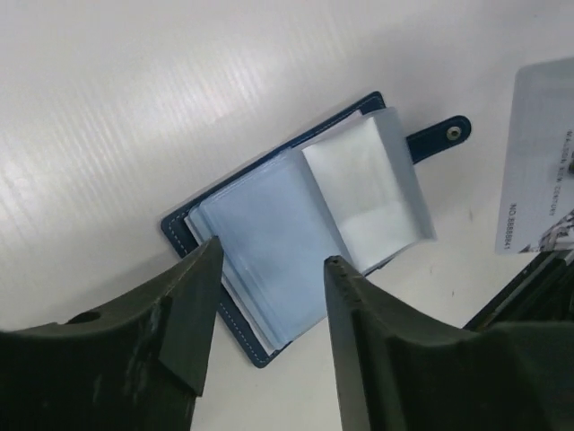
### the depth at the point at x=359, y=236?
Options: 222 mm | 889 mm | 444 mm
222 mm

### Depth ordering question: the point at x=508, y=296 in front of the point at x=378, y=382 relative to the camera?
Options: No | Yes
No

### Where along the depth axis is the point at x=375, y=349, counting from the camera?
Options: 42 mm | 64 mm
64 mm

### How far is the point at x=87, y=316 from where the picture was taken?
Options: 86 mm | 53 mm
86 mm

